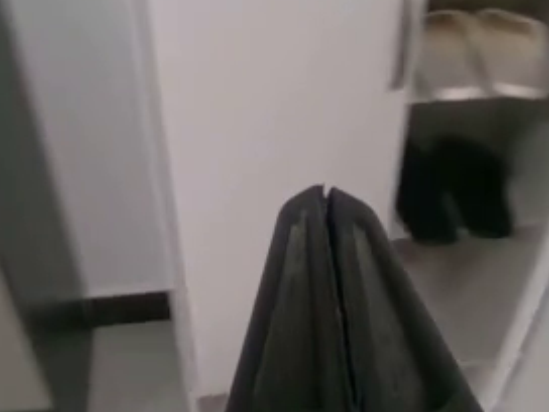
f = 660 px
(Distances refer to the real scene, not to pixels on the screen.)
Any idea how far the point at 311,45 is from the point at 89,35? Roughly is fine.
39 cm
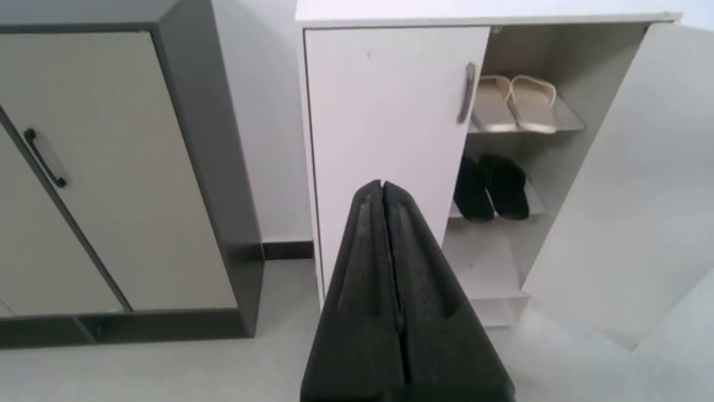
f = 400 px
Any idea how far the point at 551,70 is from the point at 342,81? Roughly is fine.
51 cm
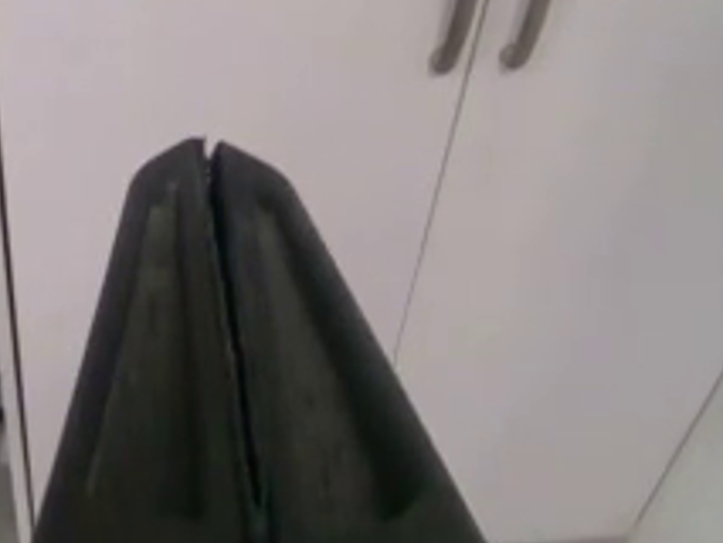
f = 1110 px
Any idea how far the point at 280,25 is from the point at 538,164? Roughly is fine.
19 cm
